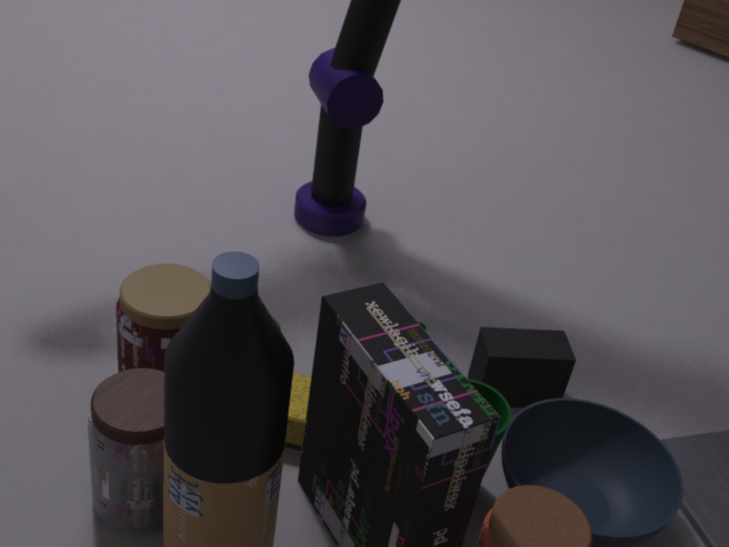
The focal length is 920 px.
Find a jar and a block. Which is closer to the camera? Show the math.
Jar: at (128, 449), depth: about 72.3 cm
Block: at (523, 363), depth: about 93.4 cm
Comparison: 72.3 < 93.4
Answer: jar
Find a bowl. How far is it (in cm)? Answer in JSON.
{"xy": [596, 466], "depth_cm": 90.1}
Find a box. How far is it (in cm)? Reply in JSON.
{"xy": [390, 428], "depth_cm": 66.6}
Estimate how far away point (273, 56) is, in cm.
162.4
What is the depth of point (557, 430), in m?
0.907
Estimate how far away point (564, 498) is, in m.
0.692
